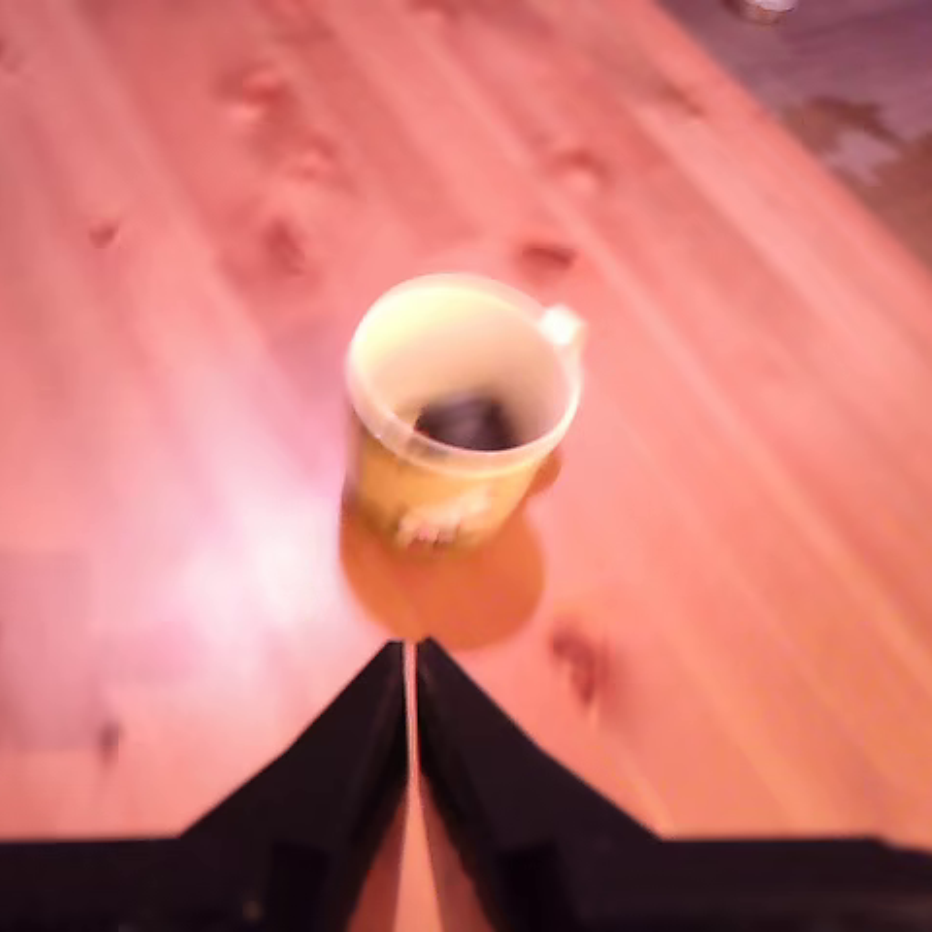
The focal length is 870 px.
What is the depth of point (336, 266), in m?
0.43
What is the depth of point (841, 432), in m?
0.41
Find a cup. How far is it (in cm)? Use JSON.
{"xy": [463, 412], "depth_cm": 33.9}
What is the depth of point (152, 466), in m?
0.36
